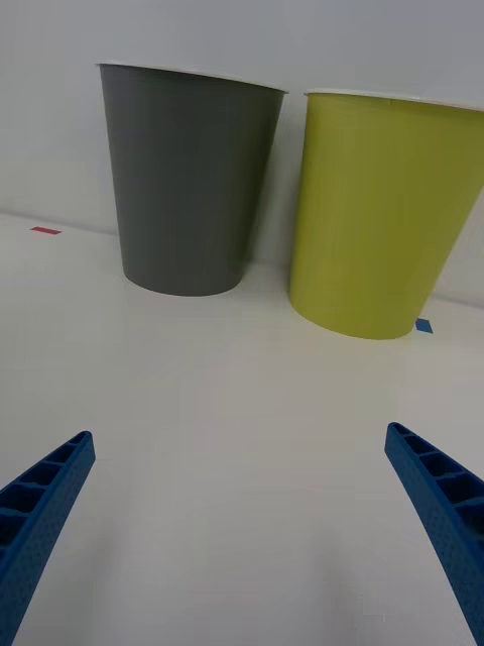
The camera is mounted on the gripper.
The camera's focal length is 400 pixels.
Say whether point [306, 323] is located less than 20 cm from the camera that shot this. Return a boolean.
false
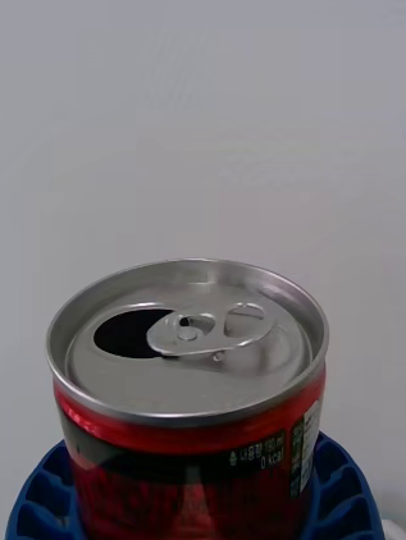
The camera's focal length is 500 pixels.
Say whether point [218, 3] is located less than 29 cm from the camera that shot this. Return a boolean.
true
